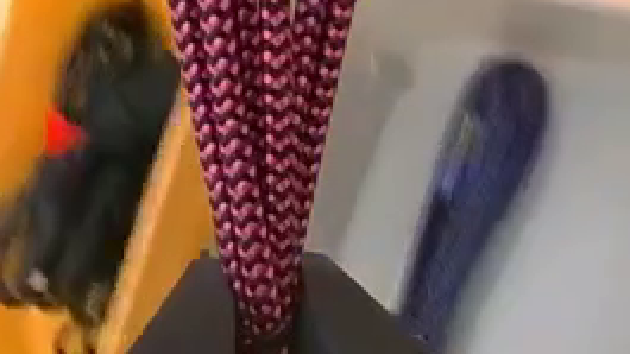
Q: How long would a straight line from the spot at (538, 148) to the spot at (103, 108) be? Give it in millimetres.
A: 139
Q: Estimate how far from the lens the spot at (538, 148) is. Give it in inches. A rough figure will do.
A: 9
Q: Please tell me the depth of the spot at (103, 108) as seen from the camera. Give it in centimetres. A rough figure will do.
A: 26
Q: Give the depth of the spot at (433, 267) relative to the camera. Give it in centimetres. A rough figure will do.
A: 22
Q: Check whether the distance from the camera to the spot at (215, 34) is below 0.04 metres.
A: no
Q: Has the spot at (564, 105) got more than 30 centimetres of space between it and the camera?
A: no
